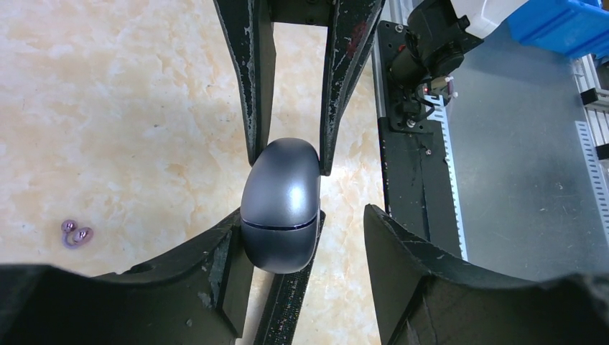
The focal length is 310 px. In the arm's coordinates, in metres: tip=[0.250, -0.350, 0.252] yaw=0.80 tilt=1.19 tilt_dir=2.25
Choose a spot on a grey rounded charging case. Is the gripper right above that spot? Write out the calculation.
Grey rounded charging case: at (280, 200)
Spot straight below the gripper: (251, 246)
Gap right in the picture ≈ -0.023 m (as if seen from straight overhead; perspective puts the point's pixel right of the landing spot)
Gap up in the picture ≈ -0.004 m
Picture right, in the arm's axes = (cos(yaw), sin(yaw)) = (cos(0.80), sin(0.80)) = (0.697, 0.717)
Picture up, in the arm's axes = (-sin(yaw), cos(yaw)) = (-0.717, 0.697)
Move = gap right · picture right + gap up · picture up = -0.023 · (0.697, 0.717) + (-0.004) · (-0.717, 0.697) = (-0.013, -0.019) m
New position = tip + move = (0.250, -0.350) + (-0.013, -0.019) = (0.237, -0.369) m
Length of the move = √((-0.013)² + (-0.019)²) = 0.023 m
Lined up (within 0.02 m)? 0.023 ≥ 0.02, so no
